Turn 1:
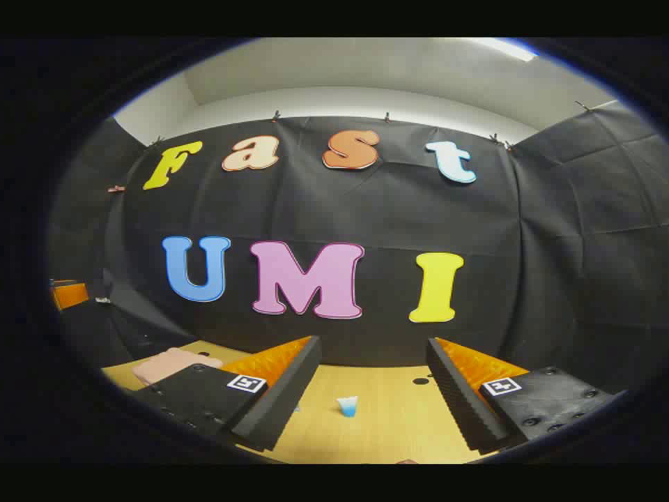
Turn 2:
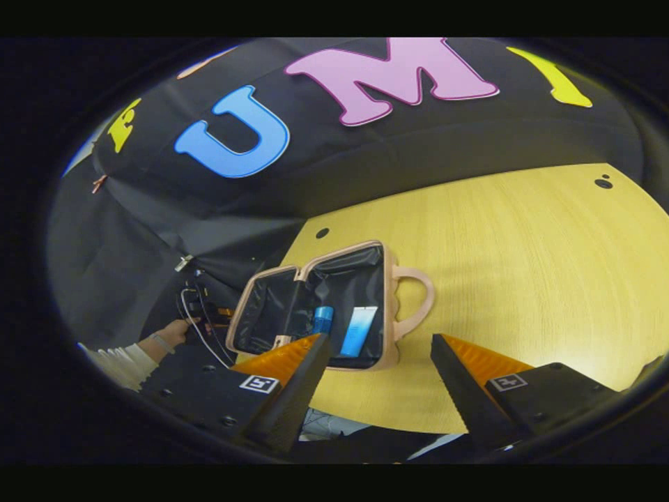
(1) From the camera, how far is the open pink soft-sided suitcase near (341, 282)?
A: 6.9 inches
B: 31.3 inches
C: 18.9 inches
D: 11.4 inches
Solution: C
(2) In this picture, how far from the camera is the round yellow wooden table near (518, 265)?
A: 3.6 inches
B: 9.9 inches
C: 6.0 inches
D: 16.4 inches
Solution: B
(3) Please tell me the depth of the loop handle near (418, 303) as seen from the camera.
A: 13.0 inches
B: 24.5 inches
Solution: A
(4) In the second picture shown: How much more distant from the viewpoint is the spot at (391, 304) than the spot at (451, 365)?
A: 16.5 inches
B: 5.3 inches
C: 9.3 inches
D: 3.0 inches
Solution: C
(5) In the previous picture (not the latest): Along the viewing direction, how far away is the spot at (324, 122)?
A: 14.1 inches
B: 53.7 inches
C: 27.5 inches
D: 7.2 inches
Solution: C
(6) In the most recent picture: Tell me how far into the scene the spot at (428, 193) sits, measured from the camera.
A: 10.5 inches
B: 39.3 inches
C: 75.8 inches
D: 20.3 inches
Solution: D
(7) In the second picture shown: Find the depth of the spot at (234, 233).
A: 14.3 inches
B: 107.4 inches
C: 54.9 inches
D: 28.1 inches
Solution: D
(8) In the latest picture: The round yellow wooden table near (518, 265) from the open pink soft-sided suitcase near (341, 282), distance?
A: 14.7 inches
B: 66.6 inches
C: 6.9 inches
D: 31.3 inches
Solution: A
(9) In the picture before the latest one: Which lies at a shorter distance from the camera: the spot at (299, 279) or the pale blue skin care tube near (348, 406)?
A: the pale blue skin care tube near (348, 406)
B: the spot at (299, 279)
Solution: A
